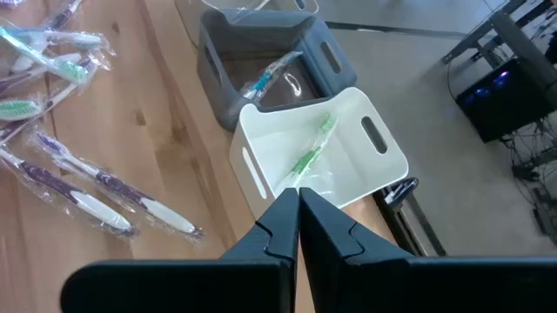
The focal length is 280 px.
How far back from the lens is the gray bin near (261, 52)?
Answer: That's 0.449 meters.
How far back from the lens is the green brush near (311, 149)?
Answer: That's 0.396 meters.
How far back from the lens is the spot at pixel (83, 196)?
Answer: That's 0.268 meters.
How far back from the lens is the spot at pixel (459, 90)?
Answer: That's 2.420 meters.
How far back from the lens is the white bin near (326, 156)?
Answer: That's 0.412 meters.
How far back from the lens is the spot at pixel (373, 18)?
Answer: That's 2.412 meters.
